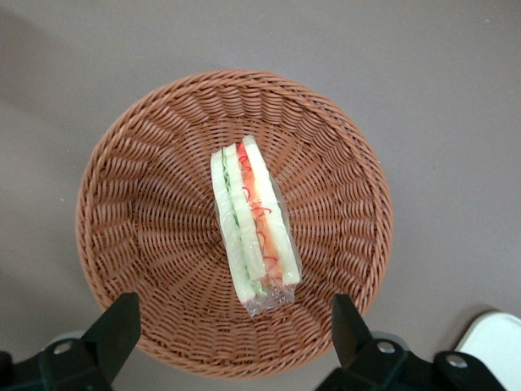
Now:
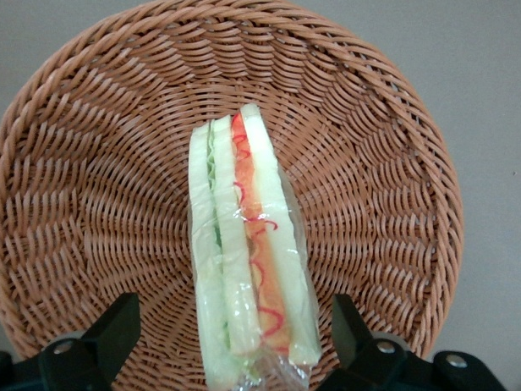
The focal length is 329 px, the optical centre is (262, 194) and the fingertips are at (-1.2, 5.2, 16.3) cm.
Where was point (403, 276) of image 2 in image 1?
[359, 242]
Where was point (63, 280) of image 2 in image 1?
[126, 264]
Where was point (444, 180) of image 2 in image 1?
[376, 176]
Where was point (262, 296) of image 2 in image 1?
[265, 250]
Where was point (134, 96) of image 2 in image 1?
[169, 134]
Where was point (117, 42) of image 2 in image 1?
[162, 104]
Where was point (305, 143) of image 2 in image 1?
[287, 157]
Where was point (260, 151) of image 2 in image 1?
[257, 166]
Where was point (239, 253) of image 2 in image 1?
[250, 227]
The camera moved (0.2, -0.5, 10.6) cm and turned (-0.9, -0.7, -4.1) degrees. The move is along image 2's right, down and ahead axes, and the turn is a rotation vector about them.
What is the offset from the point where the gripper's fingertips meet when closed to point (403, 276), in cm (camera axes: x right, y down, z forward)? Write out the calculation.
Same point in image 1: (359, 242)
Lens distortion: small
Without the rotation = (359, 242) rotated by (0.9, 0.7, 4.1) degrees = (360, 244)
Disparity in x = 360 - 403 = -43 px
Pixels from centre = 360 - 262 = 98 px
Depth = (focal length * move right - pixels from centre * move ahead) / disparity = (329 * 0.2 - 98 * 10.6) / (-43) = (65.8 - 1038.8) / (-43) = -973 / (-43) = 22.6 cm
Right of the camera = (x - centre x) * depth / focal length = (403 - 262) * 22.6 / 329 = 9.7 cm
Down from the camera = (y - centre y) * depth / focal length = (276 - 194) * 22.6 / 329 = 5.6 cm
From the fingertips = (right, down, depth) - fingertips = (9.7, 5.6, 22.6) - (-1.2, 5.2, 16.3) = (10.9, 0.4, 6.3) cm
Would closing now pinch that exact spot? no
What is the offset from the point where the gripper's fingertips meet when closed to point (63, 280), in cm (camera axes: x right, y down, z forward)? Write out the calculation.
Same point in image 1: (126, 264)
Lens distortion: small
Without the rotation = (126, 264) rotated by (0.9, 0.7, 4.1) degrees = (127, 249)
Disparity in x = 127 - 63 = 64 px
Pixels from centre = 127 - 262 = -135 px
Depth = (focal length * move right - pixels from centre * move ahead) / disparity = (329 * 0.2 - (-135) * 10.6) / 64 = (65.8 - (-1431)) / 64 = 1496.8 / 64 = 23.4 cm
Right of the camera ~ -14.3 cm
Down from the camera ~ 6.2 cm
From the fingertips = (right, down, depth) - fingertips = (-14.3, 6.2, 23.4) - (-1.2, 5.2, 16.3) = (-13.1, 1.0, 7.1) cm
Would closing now pinch that exact spot? no
